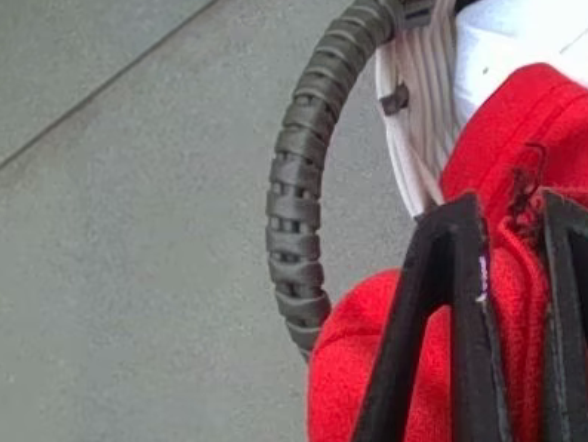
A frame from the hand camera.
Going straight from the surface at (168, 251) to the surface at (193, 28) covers 15.7 cm.
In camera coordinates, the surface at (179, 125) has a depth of 66.4 cm.
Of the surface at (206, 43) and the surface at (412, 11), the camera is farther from the surface at (206, 43).
